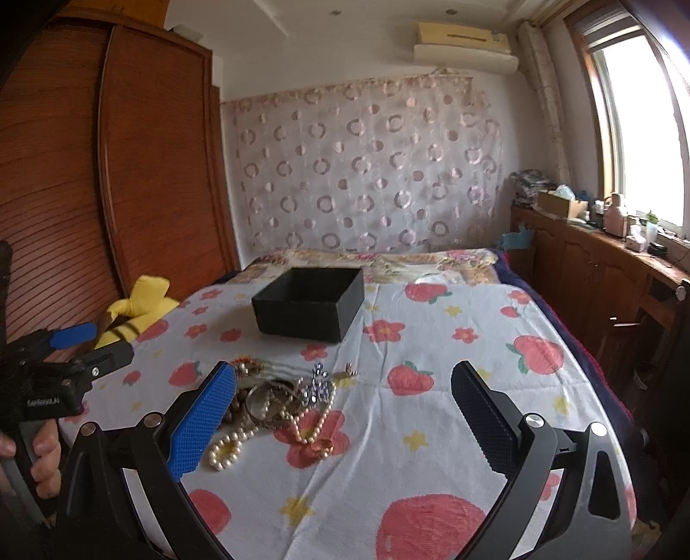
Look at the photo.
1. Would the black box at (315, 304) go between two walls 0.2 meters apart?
Yes
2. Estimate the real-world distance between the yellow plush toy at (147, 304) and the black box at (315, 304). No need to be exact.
0.65 meters
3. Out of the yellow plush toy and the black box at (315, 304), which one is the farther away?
The yellow plush toy
